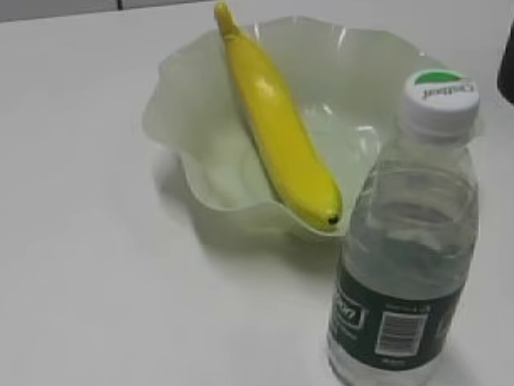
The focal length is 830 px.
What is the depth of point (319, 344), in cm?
45.2
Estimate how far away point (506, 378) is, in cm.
44.2
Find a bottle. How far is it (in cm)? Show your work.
Pixel: (408, 245)
Endpoints: (353, 216), (473, 251)
Size in pixels = √((473 − 353)² + (251 − 216)²) = 125 px
Physical size ≈ 5.5 cm
Depth = focal length × physical size / size in pixels = 830 × 5.5 / 125 = 36.5 cm
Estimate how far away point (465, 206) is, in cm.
35.6
